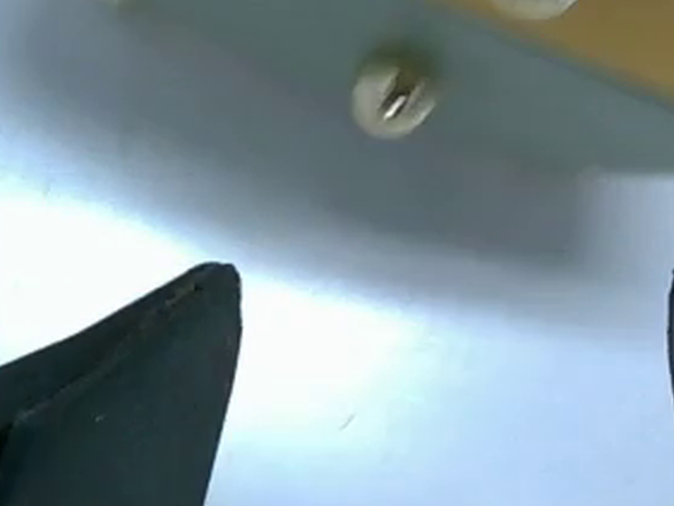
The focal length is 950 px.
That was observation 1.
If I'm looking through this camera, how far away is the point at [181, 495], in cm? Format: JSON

{"answer_cm": 13}

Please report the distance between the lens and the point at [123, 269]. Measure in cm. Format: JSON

{"answer_cm": 28}

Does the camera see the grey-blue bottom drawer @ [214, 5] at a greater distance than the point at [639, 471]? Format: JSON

{"answer": false}

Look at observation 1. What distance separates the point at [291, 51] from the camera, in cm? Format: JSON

{"answer_cm": 25}

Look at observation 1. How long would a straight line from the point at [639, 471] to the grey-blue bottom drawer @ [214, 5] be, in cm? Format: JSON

{"answer_cm": 20}

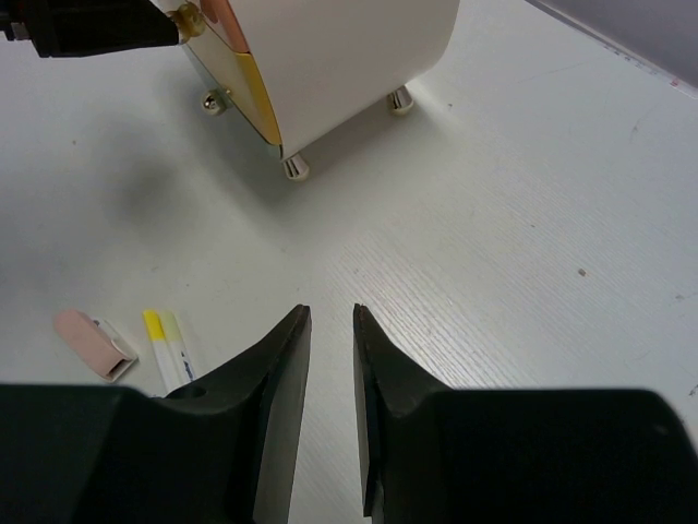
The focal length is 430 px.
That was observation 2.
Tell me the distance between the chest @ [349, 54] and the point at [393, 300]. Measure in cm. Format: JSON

{"answer_cm": 19}

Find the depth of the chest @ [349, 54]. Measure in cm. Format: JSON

{"answer_cm": 29}

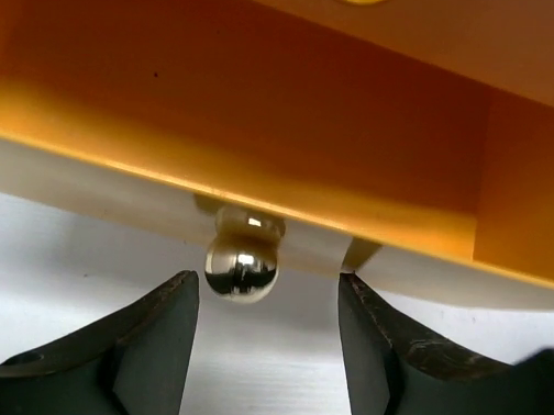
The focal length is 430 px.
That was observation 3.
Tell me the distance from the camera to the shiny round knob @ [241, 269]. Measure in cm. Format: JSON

{"answer_cm": 13}

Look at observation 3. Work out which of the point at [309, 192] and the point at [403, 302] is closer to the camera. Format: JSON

{"answer": "point at [309, 192]"}

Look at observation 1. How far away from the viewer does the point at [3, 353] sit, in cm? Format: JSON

{"answer_cm": 27}

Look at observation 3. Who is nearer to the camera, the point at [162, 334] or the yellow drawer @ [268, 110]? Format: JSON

{"answer": "point at [162, 334]"}

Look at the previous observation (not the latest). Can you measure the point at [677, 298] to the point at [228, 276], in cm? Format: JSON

{"answer_cm": 37}

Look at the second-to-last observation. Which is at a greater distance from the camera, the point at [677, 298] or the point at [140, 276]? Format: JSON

{"answer": "point at [140, 276]"}

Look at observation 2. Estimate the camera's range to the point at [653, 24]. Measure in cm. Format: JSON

{"answer_cm": 43}

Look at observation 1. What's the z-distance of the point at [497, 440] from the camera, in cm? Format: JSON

{"answer_cm": 30}

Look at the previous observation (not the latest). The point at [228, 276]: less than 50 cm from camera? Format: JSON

{"answer": true}

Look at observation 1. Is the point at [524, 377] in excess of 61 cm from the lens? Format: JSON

{"answer": false}

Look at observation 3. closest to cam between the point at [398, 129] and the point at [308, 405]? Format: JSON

{"answer": "point at [398, 129]"}

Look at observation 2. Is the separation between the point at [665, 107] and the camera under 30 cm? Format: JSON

{"answer": false}

